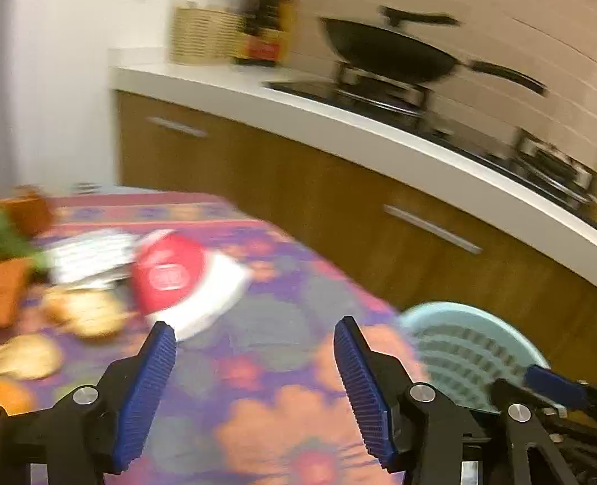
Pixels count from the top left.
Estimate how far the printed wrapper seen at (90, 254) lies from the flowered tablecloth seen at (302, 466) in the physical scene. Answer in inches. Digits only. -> 8.7
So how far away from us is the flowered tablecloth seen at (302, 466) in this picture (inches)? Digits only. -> 7.1
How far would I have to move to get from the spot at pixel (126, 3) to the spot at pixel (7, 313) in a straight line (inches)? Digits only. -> 27.6
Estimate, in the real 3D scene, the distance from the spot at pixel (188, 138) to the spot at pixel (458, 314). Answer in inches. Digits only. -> 21.4
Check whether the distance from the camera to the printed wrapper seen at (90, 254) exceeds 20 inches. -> no
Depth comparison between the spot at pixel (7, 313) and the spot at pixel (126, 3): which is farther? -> spot at pixel (126, 3)
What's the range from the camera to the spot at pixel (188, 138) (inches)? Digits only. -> 23.8
